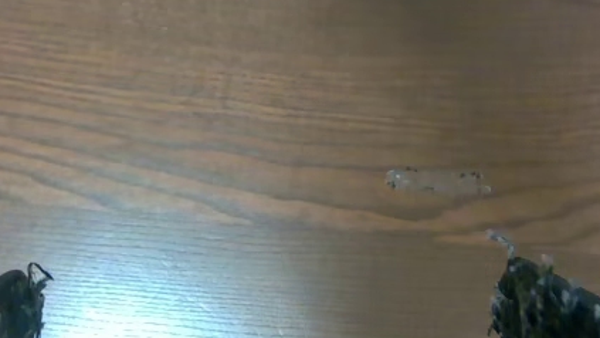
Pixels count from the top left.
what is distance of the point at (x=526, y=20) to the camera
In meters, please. 0.365 meters
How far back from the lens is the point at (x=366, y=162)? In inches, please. 14.0 inches
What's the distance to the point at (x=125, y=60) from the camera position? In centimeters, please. 32.7 centimeters
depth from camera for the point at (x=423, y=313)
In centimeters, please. 36.9 centimeters
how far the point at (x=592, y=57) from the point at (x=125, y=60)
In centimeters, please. 35.8 centimeters
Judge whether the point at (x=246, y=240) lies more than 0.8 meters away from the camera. no
